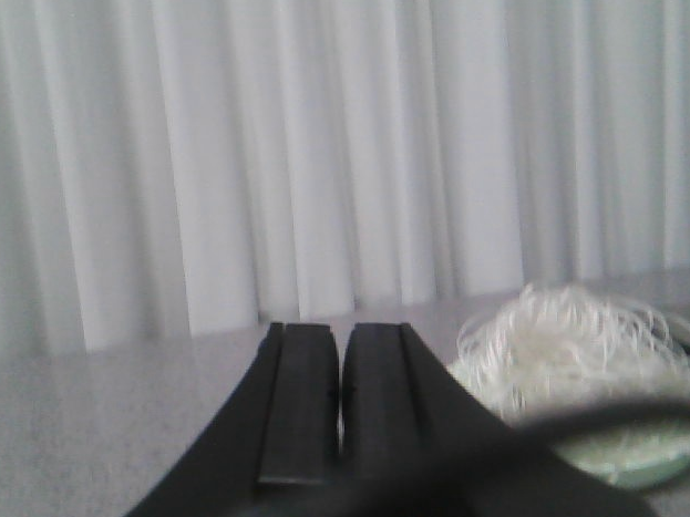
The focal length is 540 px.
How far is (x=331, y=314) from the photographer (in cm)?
75.4

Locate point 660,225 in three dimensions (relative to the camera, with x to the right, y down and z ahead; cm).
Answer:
(46.8, -5.0, 81.2)

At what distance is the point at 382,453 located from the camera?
0.08 m

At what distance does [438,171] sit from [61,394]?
54.5 centimetres

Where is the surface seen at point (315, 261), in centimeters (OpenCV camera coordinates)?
(-4.1, 0.4, 74.1)

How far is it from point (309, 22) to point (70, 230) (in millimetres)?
409

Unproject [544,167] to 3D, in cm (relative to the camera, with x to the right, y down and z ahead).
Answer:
(29.2, -13.3, 79.4)

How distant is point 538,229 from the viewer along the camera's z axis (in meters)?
0.81

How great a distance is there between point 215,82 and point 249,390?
2.219 ft

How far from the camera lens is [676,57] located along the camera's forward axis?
0.76 m

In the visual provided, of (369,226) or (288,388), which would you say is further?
(369,226)

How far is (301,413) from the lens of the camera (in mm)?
84

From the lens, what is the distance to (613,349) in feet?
1.10

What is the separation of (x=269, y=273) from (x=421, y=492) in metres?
0.71

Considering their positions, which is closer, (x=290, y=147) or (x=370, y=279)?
(x=290, y=147)

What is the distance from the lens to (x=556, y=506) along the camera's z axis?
0.06 metres

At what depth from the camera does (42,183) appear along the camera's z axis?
27.82 inches

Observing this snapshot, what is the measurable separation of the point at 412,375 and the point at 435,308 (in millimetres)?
647

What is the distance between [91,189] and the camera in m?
0.70

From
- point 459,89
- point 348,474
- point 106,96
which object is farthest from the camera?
point 459,89

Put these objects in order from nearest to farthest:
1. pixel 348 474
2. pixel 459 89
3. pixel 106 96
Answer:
pixel 348 474 < pixel 106 96 < pixel 459 89

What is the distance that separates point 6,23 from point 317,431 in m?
0.78

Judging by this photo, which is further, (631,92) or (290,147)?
(631,92)
